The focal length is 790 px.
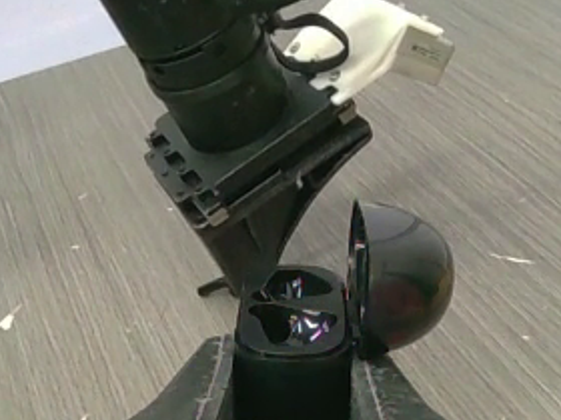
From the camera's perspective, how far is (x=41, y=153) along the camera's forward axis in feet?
1.968

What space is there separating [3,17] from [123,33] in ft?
1.524

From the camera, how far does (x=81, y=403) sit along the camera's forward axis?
1.303ft

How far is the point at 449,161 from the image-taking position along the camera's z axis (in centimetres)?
52.5

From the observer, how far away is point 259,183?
1.226 feet

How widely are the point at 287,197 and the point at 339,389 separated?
10.80 inches

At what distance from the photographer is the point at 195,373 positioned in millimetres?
125

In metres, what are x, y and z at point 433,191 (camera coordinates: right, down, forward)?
(0.098, -0.012, 0.501)

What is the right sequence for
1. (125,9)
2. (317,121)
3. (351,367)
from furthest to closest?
(317,121) > (125,9) > (351,367)

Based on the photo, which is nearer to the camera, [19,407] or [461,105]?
[19,407]

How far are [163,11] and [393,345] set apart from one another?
0.728ft

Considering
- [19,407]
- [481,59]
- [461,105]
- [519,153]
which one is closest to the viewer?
[19,407]

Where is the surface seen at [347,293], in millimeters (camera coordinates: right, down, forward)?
(12, 15, 140)

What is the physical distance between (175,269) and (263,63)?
164 millimetres

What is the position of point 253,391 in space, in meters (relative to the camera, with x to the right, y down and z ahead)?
(-0.004, 0.031, 0.131)

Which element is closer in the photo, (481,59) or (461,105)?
(461,105)

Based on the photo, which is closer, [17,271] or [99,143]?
[17,271]

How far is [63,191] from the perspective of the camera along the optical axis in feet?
1.822

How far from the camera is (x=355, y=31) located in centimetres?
38.6

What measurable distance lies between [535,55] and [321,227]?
26.2 centimetres

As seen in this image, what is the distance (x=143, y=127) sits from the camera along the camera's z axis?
2.007 feet

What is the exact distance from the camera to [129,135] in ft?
1.988

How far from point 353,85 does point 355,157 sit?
0.541ft
